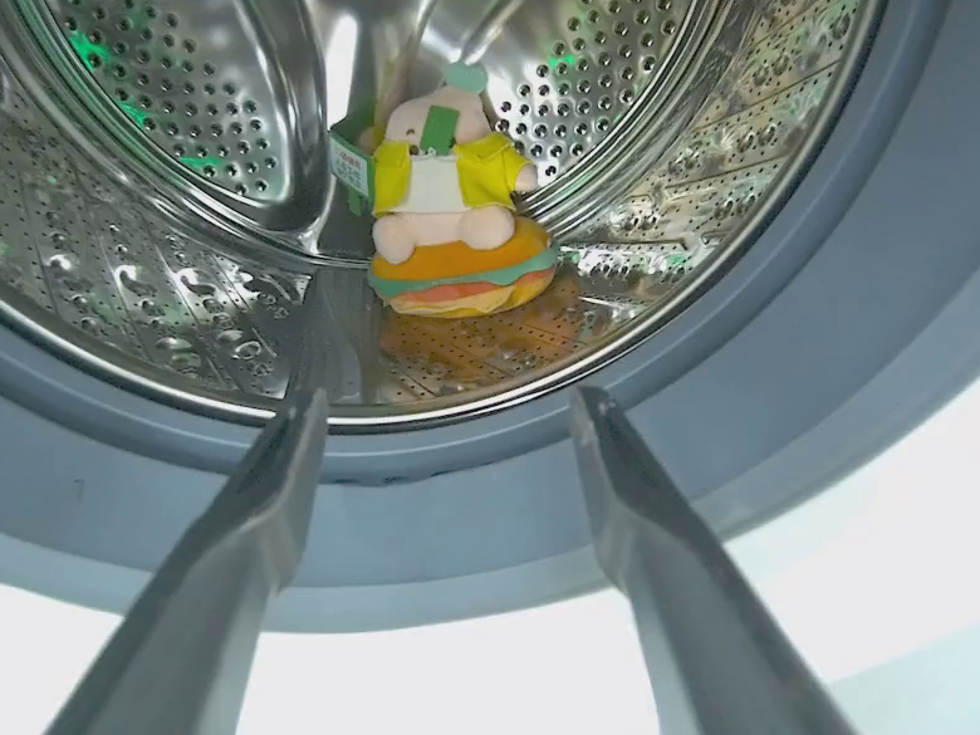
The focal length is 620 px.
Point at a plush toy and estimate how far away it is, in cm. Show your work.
Location: (462, 264)
Endpoints: (374, 214), (535, 173)
Apparent size = √((535 − 374)² + (214 − 173)²) = 166 px
Actual size ≈ 12.2 cm
Depth = focal length × actual size / apparent size = 620 × 12.2 / 166 = 45.6 cm
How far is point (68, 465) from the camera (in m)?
0.208
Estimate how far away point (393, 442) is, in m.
0.244
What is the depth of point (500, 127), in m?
0.455
